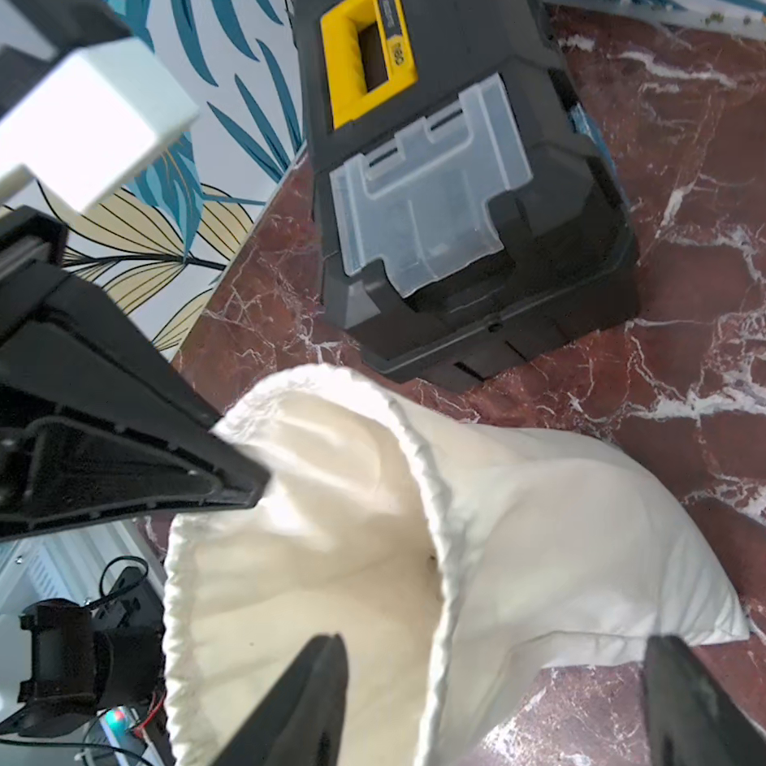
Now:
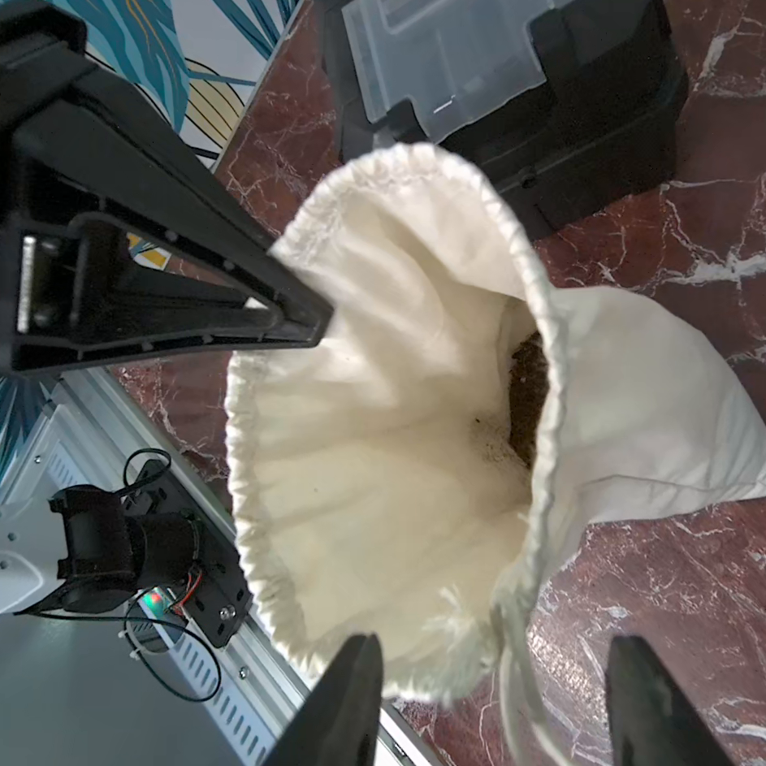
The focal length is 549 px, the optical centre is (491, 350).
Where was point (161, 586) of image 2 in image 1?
[124, 706]
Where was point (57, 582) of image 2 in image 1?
[16, 705]
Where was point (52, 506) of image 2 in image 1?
[22, 623]
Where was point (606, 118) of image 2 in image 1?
[563, 274]
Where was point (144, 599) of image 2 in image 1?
[107, 718]
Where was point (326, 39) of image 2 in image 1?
[315, 196]
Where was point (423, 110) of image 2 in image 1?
[393, 268]
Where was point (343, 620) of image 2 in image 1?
out of view
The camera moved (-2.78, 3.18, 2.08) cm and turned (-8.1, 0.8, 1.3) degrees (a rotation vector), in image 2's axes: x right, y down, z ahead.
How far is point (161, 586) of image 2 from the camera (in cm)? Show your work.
Match in image 1: (124, 706)
Lens distortion: small, but non-square pixels can throw off triangulation
Estimated depth ~ 51.6 cm
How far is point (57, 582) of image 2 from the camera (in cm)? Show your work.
Match in image 1: (16, 705)
Lens distortion: small, but non-square pixels can throw off triangulation
Estimated depth ~ 39.7 cm
